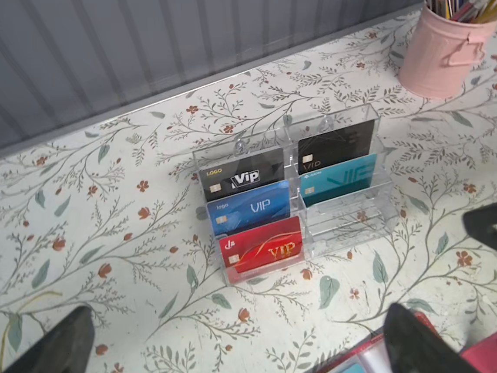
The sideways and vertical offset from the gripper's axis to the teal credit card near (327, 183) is 0.10 m to the right and 0.08 m down.
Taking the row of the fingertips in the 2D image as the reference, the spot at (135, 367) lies below it.
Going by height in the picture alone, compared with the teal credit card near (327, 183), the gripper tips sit lower.
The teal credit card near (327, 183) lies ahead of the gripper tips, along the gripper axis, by 0.21 m.
